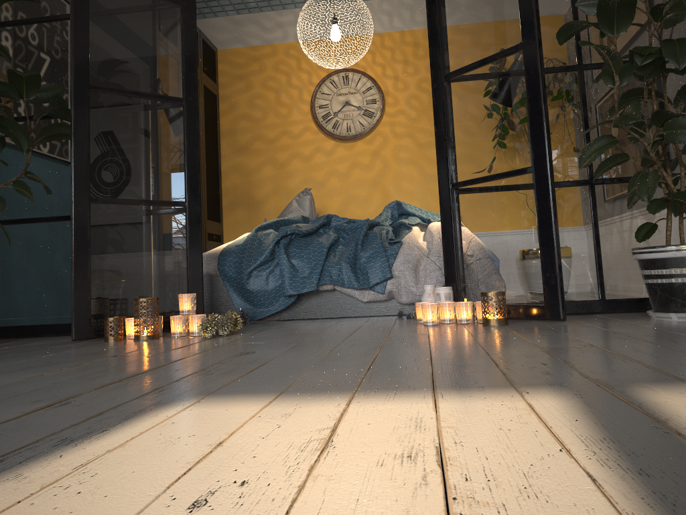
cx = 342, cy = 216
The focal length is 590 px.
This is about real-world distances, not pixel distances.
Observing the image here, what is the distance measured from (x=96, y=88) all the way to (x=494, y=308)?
83.8 inches

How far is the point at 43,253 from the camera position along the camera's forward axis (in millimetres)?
3246

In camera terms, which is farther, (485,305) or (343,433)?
(485,305)

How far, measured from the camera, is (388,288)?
3327mm

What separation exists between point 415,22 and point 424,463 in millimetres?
5599

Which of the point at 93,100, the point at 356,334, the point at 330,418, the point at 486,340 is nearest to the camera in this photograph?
the point at 330,418

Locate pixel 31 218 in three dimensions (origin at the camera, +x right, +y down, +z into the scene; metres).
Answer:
(-1.72, 0.01, 3.27)

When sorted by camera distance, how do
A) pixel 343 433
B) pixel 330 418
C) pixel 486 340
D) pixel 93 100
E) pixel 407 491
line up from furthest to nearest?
1. pixel 93 100
2. pixel 486 340
3. pixel 330 418
4. pixel 343 433
5. pixel 407 491

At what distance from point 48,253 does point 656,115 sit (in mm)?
3070

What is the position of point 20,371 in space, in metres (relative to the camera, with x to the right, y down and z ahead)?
(-0.96, 0.46, 1.76)

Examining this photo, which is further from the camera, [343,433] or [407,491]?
[343,433]

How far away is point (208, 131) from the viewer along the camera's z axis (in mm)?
5623

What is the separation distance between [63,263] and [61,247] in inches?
3.5

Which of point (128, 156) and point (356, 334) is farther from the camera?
point (128, 156)

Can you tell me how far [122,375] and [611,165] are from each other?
2.13 m

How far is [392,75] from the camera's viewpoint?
19.1 ft

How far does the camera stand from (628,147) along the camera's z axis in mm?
2895

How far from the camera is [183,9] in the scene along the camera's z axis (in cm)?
321

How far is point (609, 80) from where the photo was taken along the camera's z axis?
2367 mm

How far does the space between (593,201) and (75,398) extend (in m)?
2.45

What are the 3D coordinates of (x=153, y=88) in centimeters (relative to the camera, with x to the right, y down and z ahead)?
(-98, -66, 306)

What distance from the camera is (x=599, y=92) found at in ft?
9.64

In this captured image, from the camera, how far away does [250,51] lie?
6028 mm
